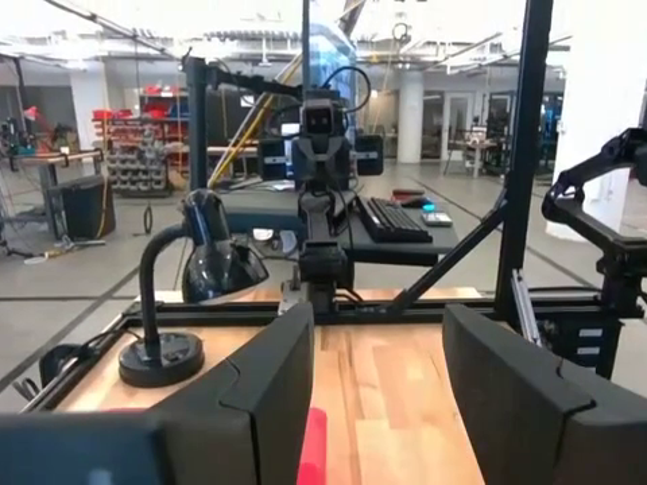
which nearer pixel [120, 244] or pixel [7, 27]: pixel [120, 244]
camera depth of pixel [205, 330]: 2.7 ft
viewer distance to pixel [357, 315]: 2.7 ft
